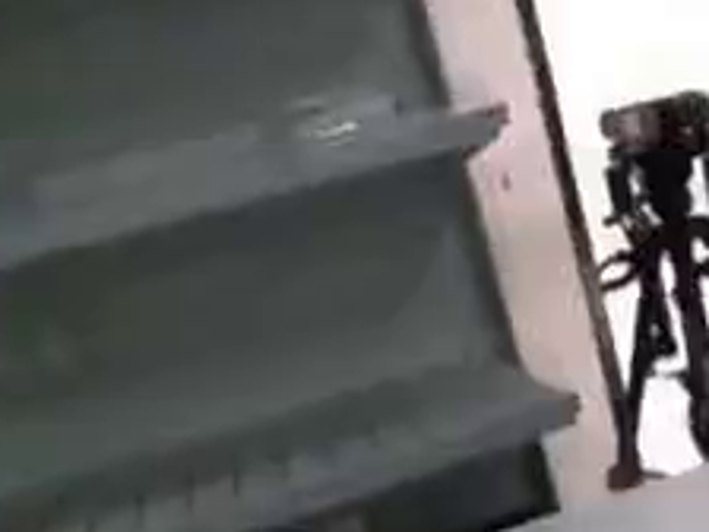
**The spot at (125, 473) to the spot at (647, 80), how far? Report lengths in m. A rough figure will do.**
Approximately 1.1m

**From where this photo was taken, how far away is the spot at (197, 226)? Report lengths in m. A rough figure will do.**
Approximately 1.5m

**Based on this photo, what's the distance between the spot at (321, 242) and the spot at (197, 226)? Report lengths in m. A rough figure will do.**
Approximately 0.2m

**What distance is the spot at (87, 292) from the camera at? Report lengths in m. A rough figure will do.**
Approximately 1.5m

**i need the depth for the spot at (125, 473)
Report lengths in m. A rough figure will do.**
Approximately 1.5m

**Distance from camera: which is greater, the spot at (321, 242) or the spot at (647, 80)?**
The spot at (647, 80)

